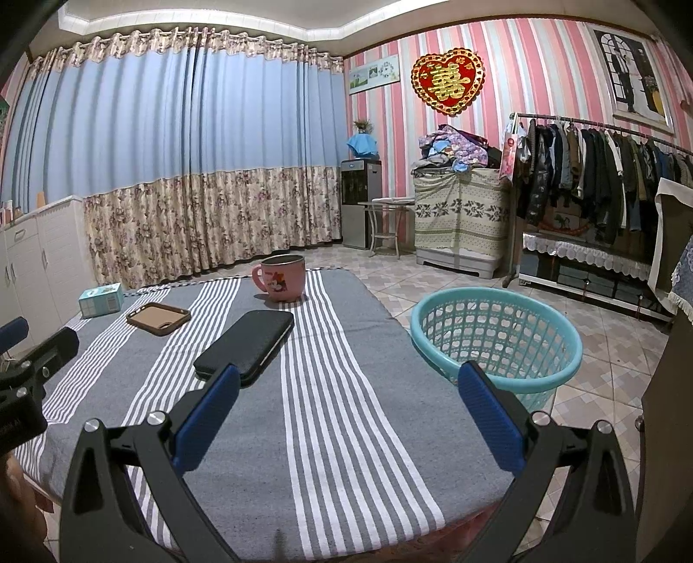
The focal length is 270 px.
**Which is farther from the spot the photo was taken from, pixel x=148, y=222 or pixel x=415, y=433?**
pixel x=148, y=222

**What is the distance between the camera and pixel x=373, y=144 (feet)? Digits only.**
9.0

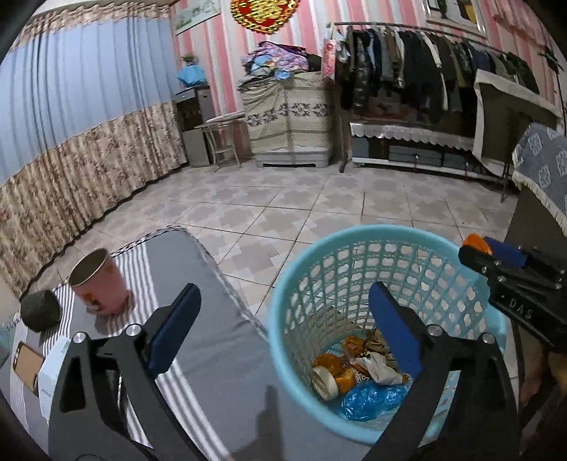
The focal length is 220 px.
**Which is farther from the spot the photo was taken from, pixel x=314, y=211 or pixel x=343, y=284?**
pixel x=314, y=211

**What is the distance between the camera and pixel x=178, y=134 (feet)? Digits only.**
8.0

